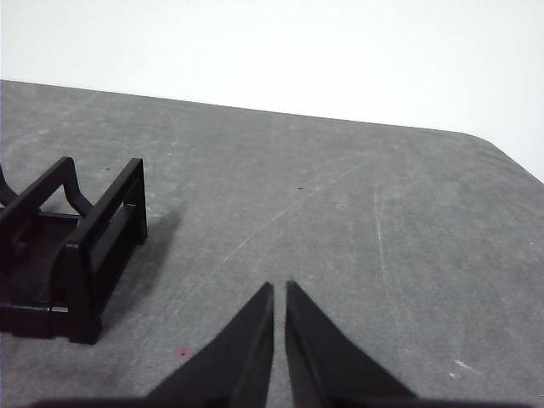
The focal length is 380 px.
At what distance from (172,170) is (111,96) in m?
0.296

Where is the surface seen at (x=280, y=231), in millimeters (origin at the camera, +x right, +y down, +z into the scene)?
(2, 29, 382)

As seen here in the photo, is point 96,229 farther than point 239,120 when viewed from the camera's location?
No

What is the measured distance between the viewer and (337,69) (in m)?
0.679

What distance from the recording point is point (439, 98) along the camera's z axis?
2.324 ft

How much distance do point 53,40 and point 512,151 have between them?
0.867 meters

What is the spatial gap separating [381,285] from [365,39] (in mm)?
479

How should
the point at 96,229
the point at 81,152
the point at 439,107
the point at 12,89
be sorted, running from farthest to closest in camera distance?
the point at 439,107, the point at 12,89, the point at 81,152, the point at 96,229

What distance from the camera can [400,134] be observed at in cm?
69.9

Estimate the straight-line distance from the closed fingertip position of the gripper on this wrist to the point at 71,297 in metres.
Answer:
0.165

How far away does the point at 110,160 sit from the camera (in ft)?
1.522

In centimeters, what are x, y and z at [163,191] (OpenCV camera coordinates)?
(-12.6, -1.2, 41.9)

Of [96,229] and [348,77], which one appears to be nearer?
[96,229]

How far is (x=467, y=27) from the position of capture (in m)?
0.648

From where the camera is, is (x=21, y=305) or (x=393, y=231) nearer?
(x=21, y=305)

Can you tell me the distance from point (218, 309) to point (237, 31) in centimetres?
51.4

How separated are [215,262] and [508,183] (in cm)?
46.5

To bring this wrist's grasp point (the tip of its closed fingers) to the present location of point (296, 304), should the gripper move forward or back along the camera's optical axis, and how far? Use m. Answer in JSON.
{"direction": "back", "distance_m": 0.021}

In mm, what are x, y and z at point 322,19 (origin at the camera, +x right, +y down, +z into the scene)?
(72, -304, 637)

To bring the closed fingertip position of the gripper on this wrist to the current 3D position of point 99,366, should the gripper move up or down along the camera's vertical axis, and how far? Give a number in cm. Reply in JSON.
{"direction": "down", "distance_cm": 7.0}

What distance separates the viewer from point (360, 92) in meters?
0.700

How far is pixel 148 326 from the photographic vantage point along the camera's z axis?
10.41 inches

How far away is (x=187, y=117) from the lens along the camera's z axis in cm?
62.6

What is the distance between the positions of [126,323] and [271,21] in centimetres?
54.3

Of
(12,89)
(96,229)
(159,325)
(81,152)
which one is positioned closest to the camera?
(96,229)

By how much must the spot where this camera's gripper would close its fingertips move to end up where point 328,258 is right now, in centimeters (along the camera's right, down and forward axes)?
(4.5, 2.2, 23.1)

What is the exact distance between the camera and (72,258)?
8.43 inches
